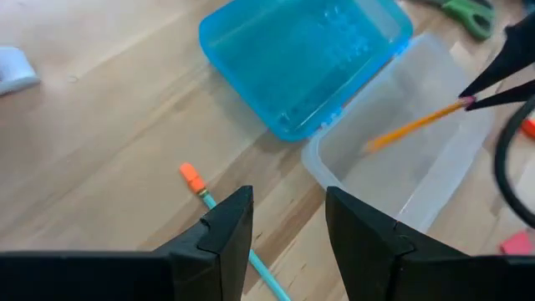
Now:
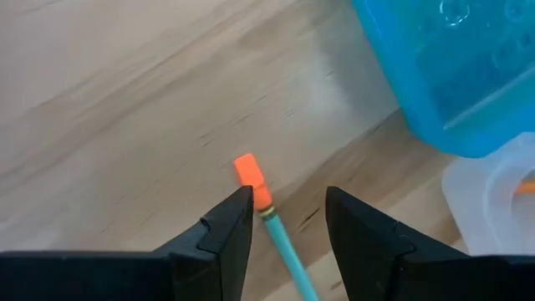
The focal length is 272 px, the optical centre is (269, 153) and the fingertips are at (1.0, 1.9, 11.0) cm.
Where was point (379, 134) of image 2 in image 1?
[260, 142]
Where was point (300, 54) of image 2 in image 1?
[206, 109]
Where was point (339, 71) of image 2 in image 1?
[229, 114]
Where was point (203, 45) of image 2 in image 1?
[154, 112]
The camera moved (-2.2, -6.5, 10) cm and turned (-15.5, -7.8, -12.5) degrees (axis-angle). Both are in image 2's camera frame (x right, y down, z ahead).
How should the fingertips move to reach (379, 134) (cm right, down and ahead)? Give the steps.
Same point in image 1: (260, 142)
Lens distortion: small
With the camera's turn undone = (260, 142) rotated by (15.5, 7.8, 12.5) degrees = (309, 68)
Parallax in x = 309 - 379 = -70 px
Pixels from centre = 309 - 269 = 40 px
Depth = (focal length * move right - pixels from centre * move ahead) / parallax = (272 * (-2.2) - 40 * 10) / (-70) = (-598.4 - 400) / (-70) = -998.4 / (-70) = 14.3 cm
Right of the camera = (x - centre x) * depth / focal length = (379 - 269) * 14.3 / 272 = 5.8 cm
Down from the camera = (y - centre y) * depth / focal length = (134 - 153) * 14.3 / 272 = -1.0 cm
Offset = (right, down, depth) - fingertips = (5.8, -1.0, 14.3) - (1.0, 1.9, 11.0) = (4.8, -2.9, 3.3) cm
If I closed now, would that point be between the fingertips? no
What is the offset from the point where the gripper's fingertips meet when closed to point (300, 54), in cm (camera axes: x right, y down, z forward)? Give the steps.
Same point in image 1: (206, 109)
Lens distortion: small
With the camera's turn undone = (206, 109) rotated by (15.5, 7.8, 12.5) degrees = (260, 20)
Parallax in x = 260 - 300 = -40 px
Pixels from centre = 260 - 269 = -9 px
Depth = (focal length * move right - pixels from centre * move ahead) / parallax = (272 * (-2.2) - (-9) * 10) / (-40) = (-598.4 - (-90)) / (-40) = -508.4 / (-40) = 12.7 cm
Right of the camera = (x - centre x) * depth / focal length = (300 - 269) * 12.7 / 272 = 1.4 cm
Down from the camera = (y - centre y) * depth / focal length = (54 - 153) * 12.7 / 272 = -4.6 cm
Offset = (right, down, depth) - fingertips = (1.4, -4.6, 12.7) - (1.0, 1.9, 11.0) = (0.4, -6.5, 1.7) cm
If I closed now, would that point be between the fingertips? no
